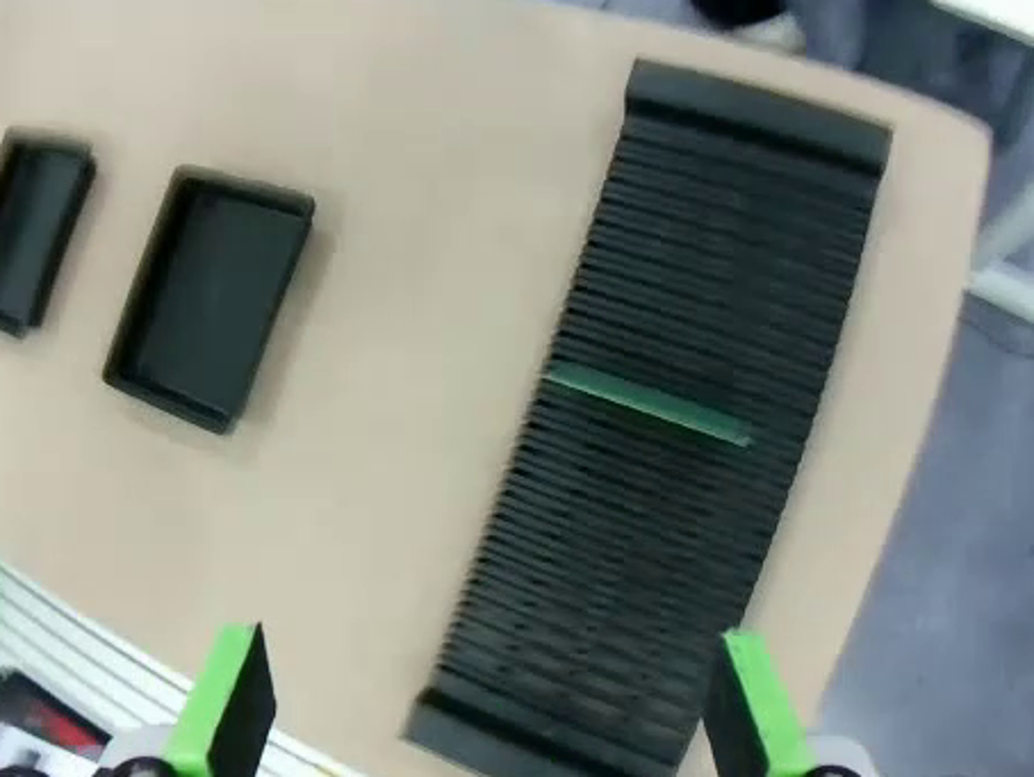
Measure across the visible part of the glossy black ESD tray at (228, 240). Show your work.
Physical size ≈ 18.9 cm
Edges: (165, 411), (248, 182)
Apparent size = √((248 - 165)² + (411 - 182)²) = 244 px
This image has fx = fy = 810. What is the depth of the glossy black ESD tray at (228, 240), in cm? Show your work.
Distance from the camera = focal length · physical size / apparent size = 810 · 18.9 / 244 = 62.7 cm
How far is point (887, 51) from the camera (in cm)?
116.4
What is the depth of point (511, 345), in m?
0.561
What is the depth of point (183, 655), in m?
0.616
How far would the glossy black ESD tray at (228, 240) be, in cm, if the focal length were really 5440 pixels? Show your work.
Distance from the camera = focal length · physical size / apparent size = 5440 · 18.9 / 244 = 421.4 cm
